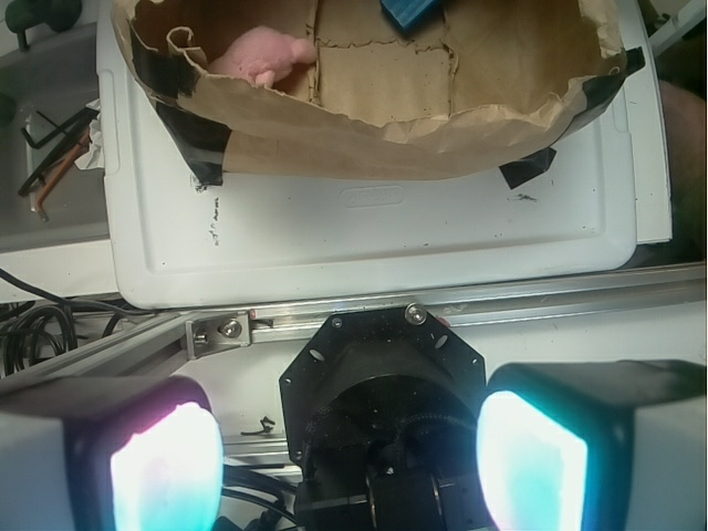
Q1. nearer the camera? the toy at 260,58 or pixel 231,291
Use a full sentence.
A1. When the toy at 260,58 and pixel 231,291 are compared by distance to the camera, the closer is the toy at 260,58.

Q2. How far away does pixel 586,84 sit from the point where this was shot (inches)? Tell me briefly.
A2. Along the camera's viewing axis, pixel 586,84 is 6.0 inches out.

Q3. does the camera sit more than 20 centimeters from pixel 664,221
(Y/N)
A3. Y.

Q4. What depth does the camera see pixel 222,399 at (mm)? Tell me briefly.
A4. The distance from the camera to pixel 222,399 is 303 millimeters.

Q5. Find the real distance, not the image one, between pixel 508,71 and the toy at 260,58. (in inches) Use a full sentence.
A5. The direct distance between pixel 508,71 and the toy at 260,58 works out to 7.6 inches.

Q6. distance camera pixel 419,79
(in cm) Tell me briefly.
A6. The distance between the lens and pixel 419,79 is 28.3 centimeters.

